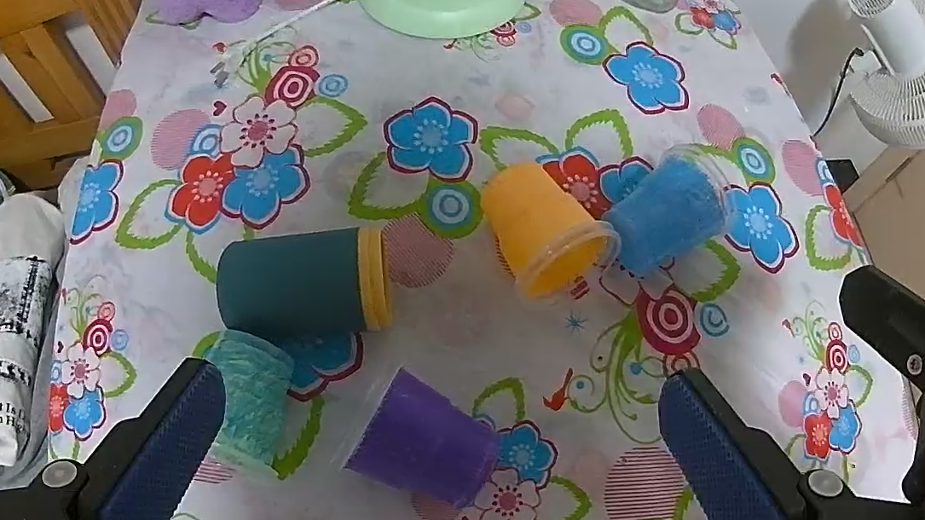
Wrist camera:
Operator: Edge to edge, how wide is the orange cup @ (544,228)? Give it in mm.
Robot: I'd estimate 59 millimeters.
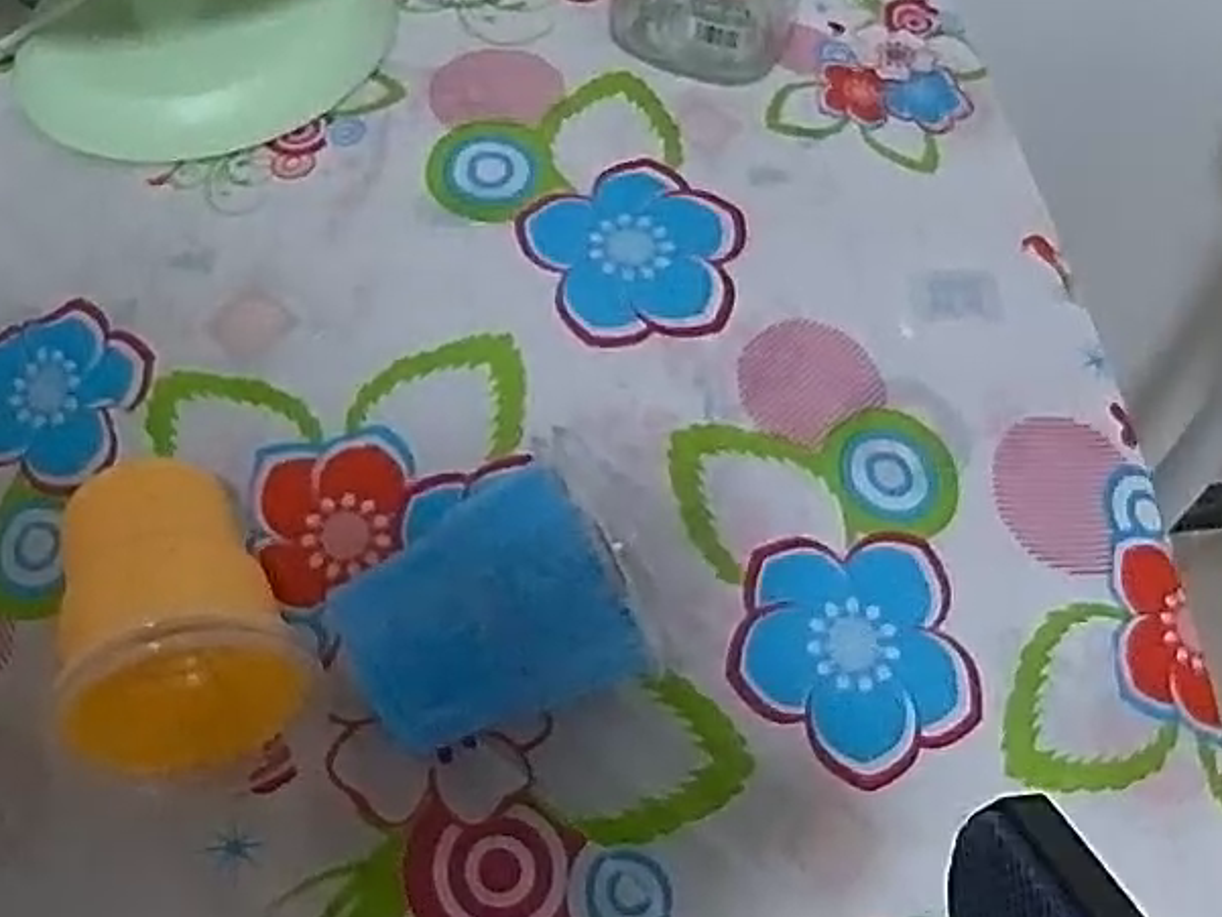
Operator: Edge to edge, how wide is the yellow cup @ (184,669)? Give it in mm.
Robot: I'd estimate 61 millimeters.
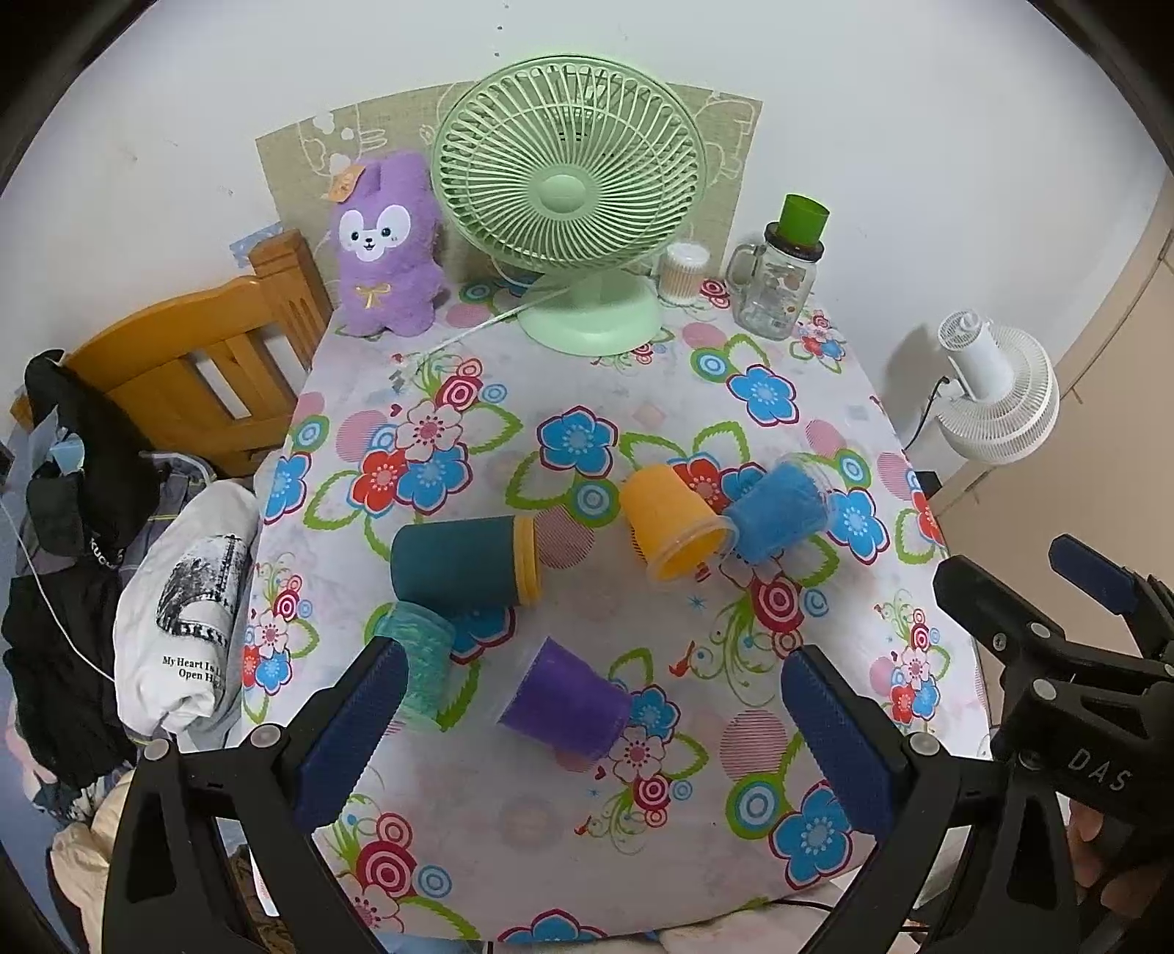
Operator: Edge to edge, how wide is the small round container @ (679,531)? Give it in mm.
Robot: I'd estimate 59 millimeters.
